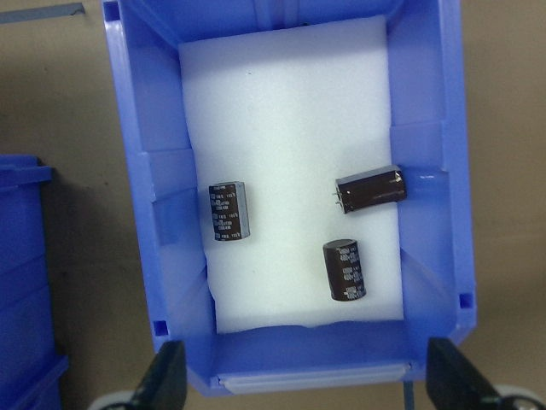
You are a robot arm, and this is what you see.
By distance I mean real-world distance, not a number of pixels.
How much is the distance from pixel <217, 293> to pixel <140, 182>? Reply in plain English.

Roughly 129 mm.

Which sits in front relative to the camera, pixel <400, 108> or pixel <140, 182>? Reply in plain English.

Pixel <140, 182> sits closer.

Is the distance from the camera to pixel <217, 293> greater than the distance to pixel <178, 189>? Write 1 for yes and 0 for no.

1

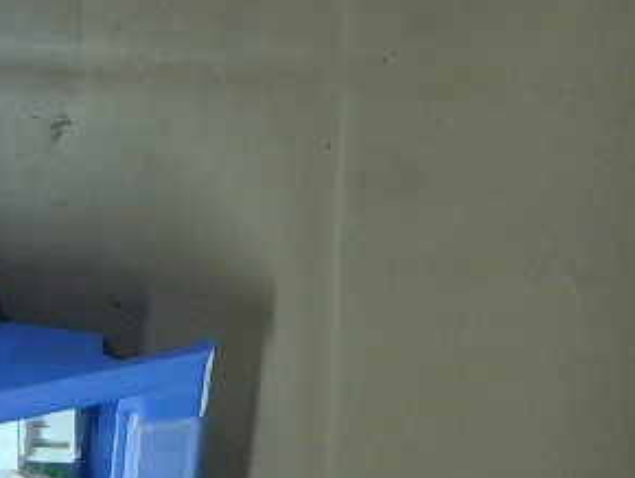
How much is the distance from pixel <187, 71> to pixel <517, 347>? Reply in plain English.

Roughly 192 mm.

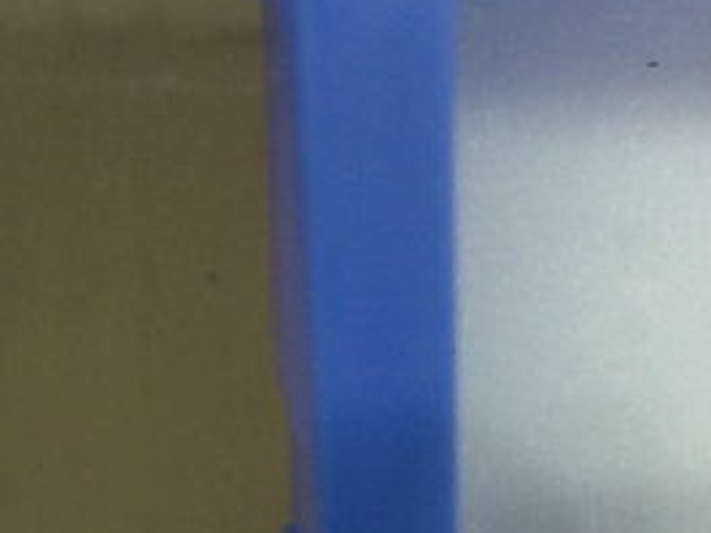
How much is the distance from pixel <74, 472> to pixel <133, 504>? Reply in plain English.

Roughly 19 mm.

